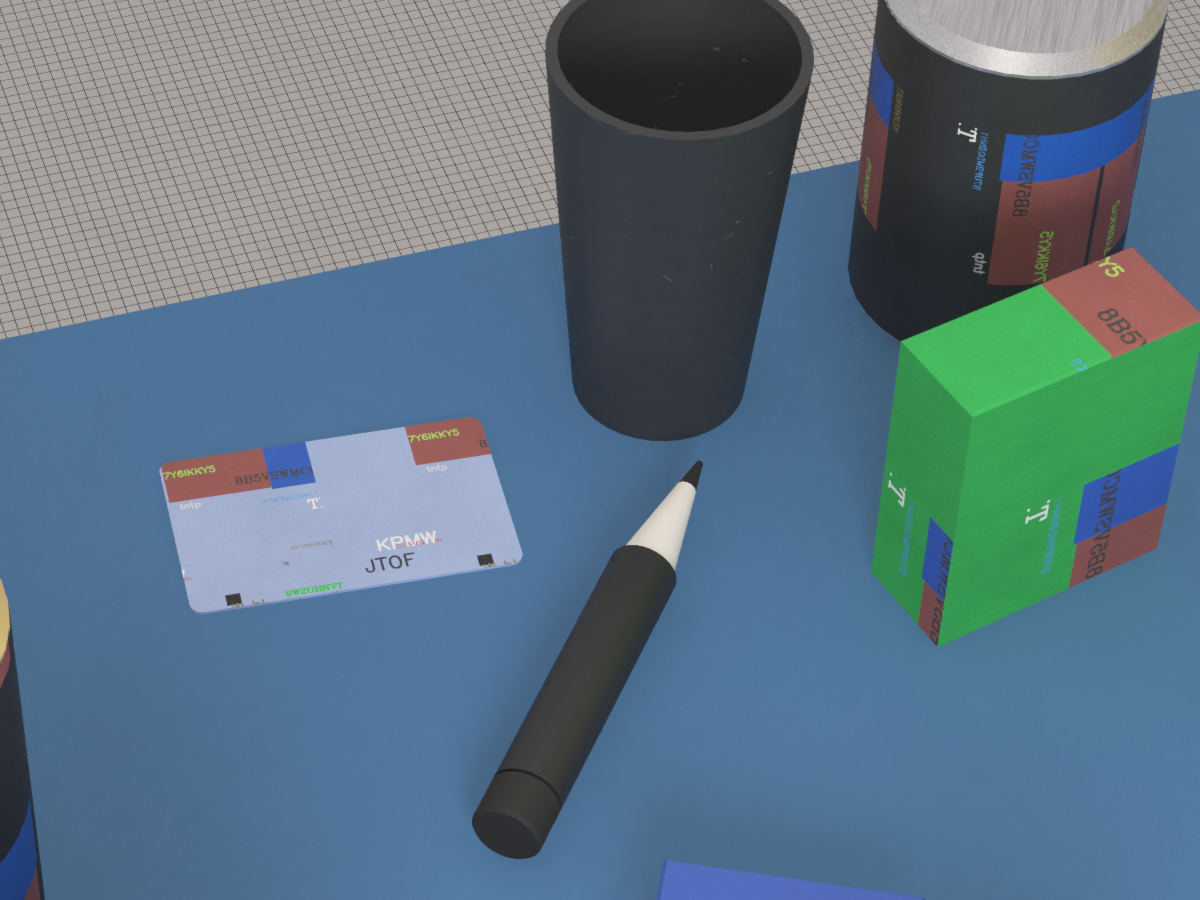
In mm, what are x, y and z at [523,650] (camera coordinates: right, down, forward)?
(-19, 50, 899)

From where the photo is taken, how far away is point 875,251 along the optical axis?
0.965 m

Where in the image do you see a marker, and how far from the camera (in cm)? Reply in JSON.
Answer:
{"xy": [585, 682], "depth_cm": 86.9}

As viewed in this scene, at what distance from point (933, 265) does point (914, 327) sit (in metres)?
0.024

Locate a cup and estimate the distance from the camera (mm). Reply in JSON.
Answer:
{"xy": [670, 197], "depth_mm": 880}

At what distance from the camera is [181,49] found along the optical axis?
230.1cm

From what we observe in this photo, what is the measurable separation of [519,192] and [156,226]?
22.3cm

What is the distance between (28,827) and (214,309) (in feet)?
0.733

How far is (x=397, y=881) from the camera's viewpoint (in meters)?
0.846

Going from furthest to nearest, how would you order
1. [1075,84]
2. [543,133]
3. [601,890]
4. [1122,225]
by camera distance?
[543,133] > [1122,225] > [1075,84] > [601,890]

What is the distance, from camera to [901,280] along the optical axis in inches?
37.83

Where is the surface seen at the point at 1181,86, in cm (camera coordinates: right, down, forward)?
(37.4, -23.4, 230.9)

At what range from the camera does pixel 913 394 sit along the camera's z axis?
0.866m

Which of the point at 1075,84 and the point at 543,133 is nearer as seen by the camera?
the point at 1075,84

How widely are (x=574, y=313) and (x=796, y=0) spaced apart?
145.3 cm

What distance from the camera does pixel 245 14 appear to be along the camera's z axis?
2.328 metres

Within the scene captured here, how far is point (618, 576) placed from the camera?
89.3 cm

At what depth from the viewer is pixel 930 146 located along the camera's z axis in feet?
3.033

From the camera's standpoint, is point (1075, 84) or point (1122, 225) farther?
point (1122, 225)
